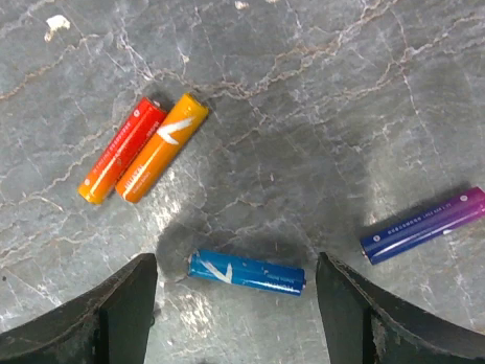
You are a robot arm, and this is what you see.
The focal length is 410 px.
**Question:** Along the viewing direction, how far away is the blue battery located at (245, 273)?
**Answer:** approximately 5.8 inches

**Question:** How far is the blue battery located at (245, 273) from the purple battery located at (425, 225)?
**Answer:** approximately 2.5 inches

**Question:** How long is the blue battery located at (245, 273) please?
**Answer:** approximately 1.7 inches

